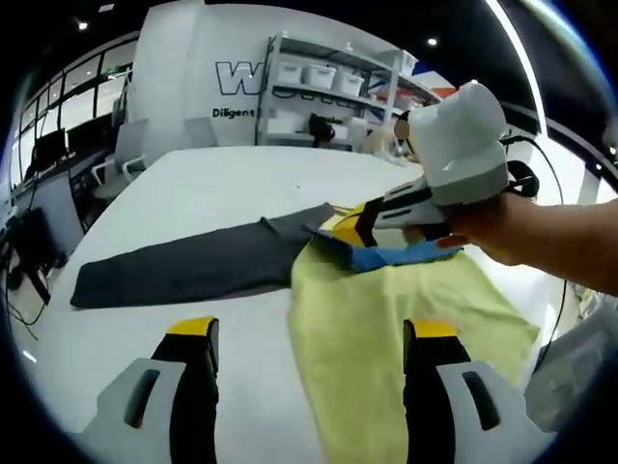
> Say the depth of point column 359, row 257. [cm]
26.2 centimetres.
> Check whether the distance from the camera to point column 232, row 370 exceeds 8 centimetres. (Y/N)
Y.
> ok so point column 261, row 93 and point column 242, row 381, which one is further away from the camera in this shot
Point column 261, row 93.
